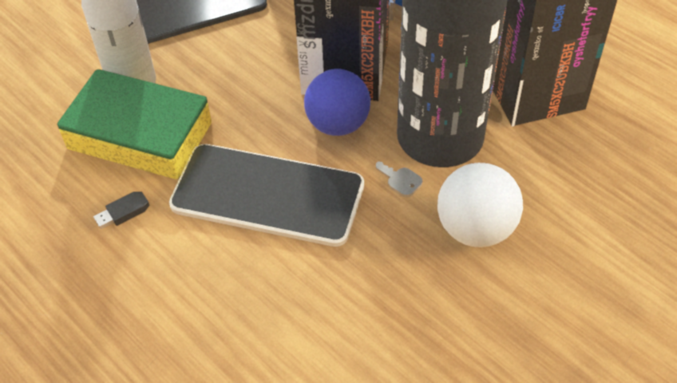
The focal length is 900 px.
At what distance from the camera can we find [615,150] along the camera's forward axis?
2.503ft

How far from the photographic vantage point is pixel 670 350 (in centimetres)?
64.9

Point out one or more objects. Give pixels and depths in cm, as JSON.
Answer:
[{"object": "key", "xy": [401, 179], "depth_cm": 74.5}, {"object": "ball", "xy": [337, 102], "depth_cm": 73.7}]

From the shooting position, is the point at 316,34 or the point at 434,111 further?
the point at 316,34

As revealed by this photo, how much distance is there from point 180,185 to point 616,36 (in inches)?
16.97

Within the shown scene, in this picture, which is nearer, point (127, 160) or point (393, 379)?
point (393, 379)

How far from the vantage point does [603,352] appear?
649 millimetres

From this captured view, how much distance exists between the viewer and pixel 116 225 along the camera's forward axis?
72.6 cm

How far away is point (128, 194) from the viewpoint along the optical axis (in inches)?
28.97

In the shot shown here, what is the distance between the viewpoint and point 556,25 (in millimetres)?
695

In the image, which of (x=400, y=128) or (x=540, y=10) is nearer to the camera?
(x=540, y=10)

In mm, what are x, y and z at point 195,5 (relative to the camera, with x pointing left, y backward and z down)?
(139, -875, -182)

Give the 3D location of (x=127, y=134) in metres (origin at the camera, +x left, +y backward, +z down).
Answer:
(0.175, -0.743, -0.047)

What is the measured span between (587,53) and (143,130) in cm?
37.1

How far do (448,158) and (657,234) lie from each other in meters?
0.177

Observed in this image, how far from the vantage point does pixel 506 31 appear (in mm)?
741

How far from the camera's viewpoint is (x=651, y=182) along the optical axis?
2.433 ft

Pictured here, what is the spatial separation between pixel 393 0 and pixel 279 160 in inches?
8.32
